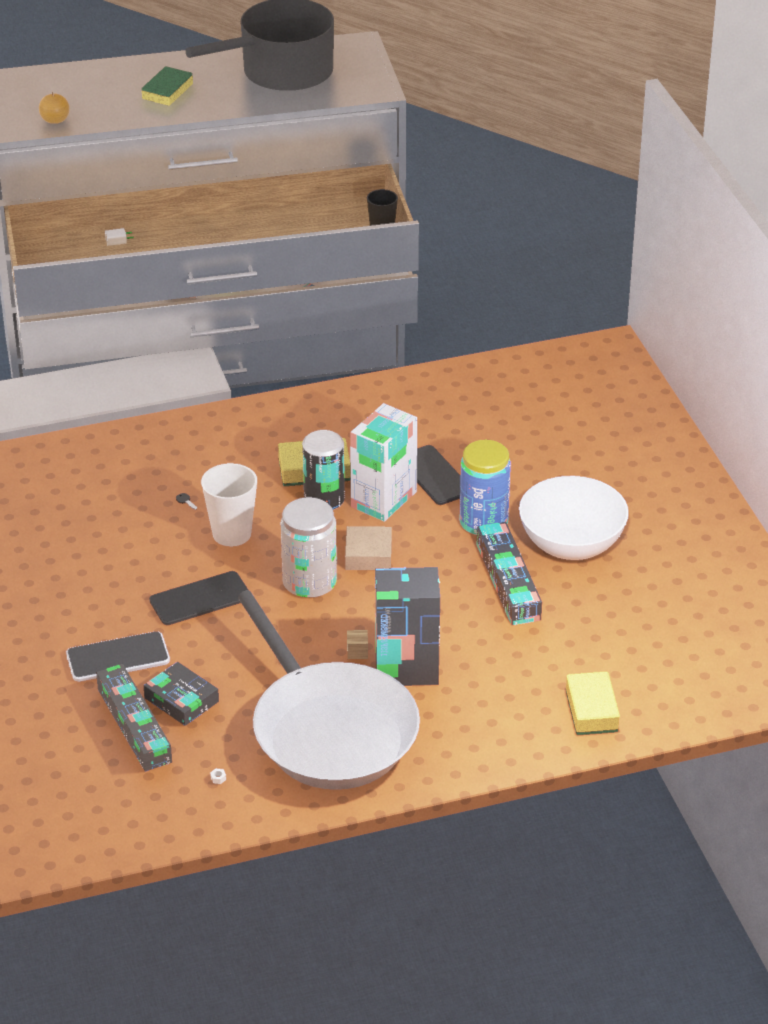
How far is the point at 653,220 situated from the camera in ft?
13.80

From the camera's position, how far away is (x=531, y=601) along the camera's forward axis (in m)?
3.79

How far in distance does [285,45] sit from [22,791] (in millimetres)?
2213

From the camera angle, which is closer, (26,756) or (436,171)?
(26,756)

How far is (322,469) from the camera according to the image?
3.96m

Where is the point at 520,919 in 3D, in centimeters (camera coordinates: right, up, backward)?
(24.4, -73.0, -446.1)

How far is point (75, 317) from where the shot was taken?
5184 millimetres

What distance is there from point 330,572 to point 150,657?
1.023 ft

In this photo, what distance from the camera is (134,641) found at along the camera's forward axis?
12.377ft

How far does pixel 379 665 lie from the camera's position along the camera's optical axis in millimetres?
3680

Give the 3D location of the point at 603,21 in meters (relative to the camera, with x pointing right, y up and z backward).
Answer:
(0.541, 1.209, -6.139)

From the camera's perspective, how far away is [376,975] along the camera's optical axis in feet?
14.31

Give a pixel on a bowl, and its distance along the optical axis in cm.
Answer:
[573,516], 399.4 cm

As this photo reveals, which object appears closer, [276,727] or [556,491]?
[276,727]

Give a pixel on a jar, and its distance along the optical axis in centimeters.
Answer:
(308, 547), 378.8 centimeters

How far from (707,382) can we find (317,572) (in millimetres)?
761

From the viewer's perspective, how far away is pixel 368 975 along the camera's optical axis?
436.3 cm

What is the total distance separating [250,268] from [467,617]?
1558 millimetres

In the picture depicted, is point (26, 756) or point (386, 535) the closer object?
point (26, 756)
